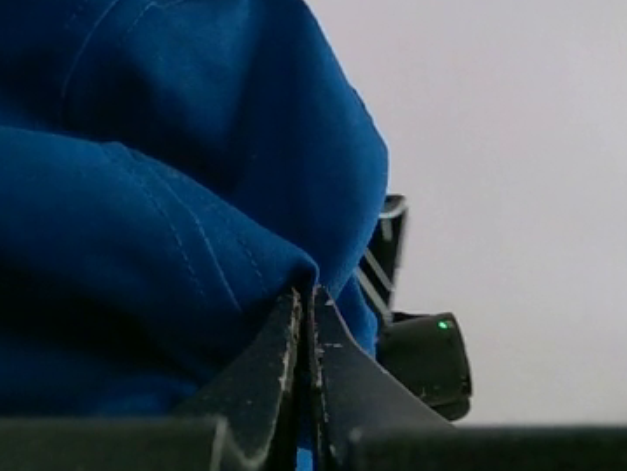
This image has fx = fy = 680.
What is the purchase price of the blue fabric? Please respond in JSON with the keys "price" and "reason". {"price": null, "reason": "The purchase price cannot be determined from the photo."}
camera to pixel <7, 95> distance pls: Roughly 17.4 cm from the viewpoint.
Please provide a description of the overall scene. Blue fabric with visible stitching fills much of the left side of the view, set against a plain, pale background. Behind the fabric is a dark device bearing a small green light, and the dark, pointed fingers of a gripper extend upward from the bottom edge.
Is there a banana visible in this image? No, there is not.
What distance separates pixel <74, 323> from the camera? Depth: 14.9 cm.
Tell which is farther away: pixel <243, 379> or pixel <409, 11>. That's pixel <409, 11>.
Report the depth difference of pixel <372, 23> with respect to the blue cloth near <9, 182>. I'd say 62.6 cm.
